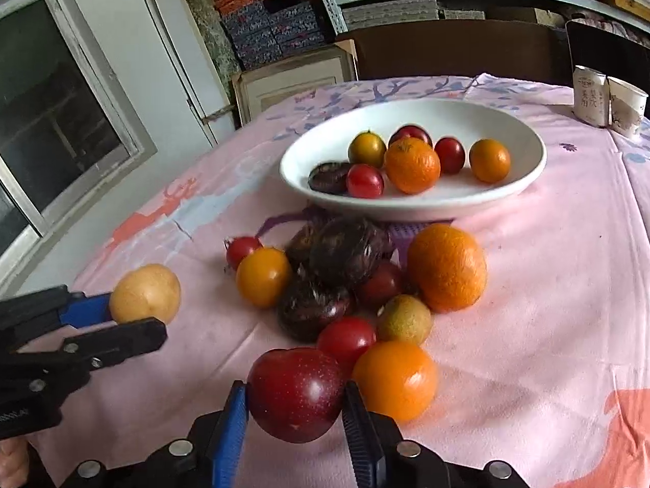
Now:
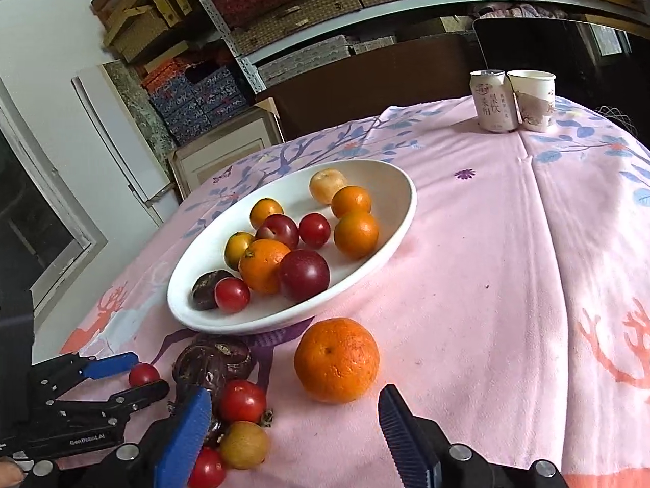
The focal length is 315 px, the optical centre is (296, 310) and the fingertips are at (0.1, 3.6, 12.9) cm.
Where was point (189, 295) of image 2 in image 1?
[305, 178]
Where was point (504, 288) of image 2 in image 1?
[613, 240]
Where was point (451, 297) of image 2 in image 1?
[574, 232]
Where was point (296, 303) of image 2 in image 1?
[439, 201]
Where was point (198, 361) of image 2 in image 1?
[356, 228]
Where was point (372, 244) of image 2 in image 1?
[504, 175]
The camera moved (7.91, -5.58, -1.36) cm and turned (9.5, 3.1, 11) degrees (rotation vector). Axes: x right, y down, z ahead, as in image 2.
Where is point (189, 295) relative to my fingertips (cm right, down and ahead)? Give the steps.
Same point in image 1: (305, 178)
Lens distortion: small
Corrected for the turn = (305, 178) rotated by (-9.5, -3.1, -11) degrees = (269, 238)
Disparity in x = 269 - 189 = 80 px
Pixels from centre = 269 - 296 = -27 px
Depth = (focal length · move right - pixels from centre · move ahead) / disparity = (315 · 7.91 - (-27) · (-1.36)) / 80 = (2491.65 - 36.72) / 80 = 2454.93 / 80 = 30.7 cm
Right of the camera ≈ -10.8 cm
Down from the camera ≈ -1.5 cm
From the fingertips = (right, down, depth) - fingertips = (-10.8, -1.5, 30.7) - (0.1, 3.6, 12.9) = (-10.9, -5.1, 17.8) cm
Would closing now pinch that exact spot? no
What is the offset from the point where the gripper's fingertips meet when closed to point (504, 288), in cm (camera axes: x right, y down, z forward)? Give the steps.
Same point in image 1: (613, 240)
Lens distortion: too large to triangulate
Depth ≈ 17.1 cm
Right of the camera ≈ 13.4 cm
Down from the camera ≈ -1.4 cm
From the fingertips = (right, down, depth) - fingertips = (13.4, -1.4, 17.1) - (0.1, 3.6, 12.9) = (13.3, -5.0, 4.2) cm
Would closing now pinch that exact spot? no
